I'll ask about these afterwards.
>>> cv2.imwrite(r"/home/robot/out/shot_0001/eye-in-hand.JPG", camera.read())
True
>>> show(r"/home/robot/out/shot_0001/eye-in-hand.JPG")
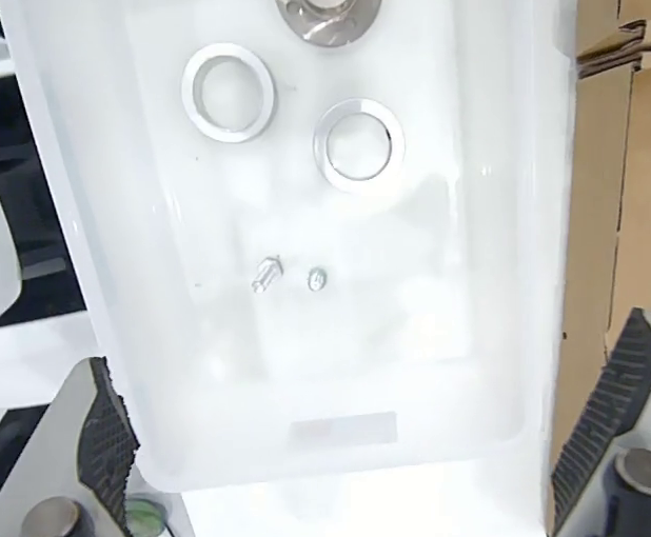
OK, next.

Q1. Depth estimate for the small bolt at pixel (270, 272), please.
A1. ~0.316 metres

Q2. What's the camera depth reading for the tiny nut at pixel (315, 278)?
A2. ~0.314 metres

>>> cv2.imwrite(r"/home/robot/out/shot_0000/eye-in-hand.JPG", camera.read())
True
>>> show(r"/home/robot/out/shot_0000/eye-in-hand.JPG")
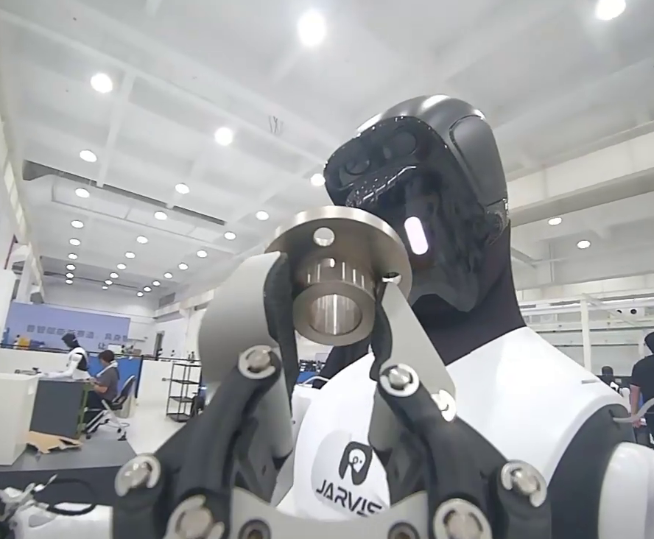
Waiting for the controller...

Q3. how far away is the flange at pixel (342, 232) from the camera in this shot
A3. ~0.123 metres

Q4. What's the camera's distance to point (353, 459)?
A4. ~0.276 metres

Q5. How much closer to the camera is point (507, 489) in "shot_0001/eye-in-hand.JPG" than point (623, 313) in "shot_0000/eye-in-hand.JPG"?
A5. 5.841 metres

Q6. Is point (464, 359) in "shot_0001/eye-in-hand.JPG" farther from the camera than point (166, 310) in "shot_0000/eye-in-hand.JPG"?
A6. no

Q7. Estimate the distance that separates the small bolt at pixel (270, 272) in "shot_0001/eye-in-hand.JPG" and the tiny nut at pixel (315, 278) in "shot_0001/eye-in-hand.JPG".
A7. ~0.028 metres

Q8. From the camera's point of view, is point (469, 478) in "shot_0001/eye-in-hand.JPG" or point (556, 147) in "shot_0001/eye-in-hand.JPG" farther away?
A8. point (469, 478) in "shot_0001/eye-in-hand.JPG"

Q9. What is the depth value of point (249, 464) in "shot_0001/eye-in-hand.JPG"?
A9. ~0.248 metres

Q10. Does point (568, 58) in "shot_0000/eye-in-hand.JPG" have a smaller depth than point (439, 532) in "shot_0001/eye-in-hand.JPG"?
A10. no

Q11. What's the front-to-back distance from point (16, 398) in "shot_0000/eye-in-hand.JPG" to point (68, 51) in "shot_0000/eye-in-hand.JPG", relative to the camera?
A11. ~3.104 metres

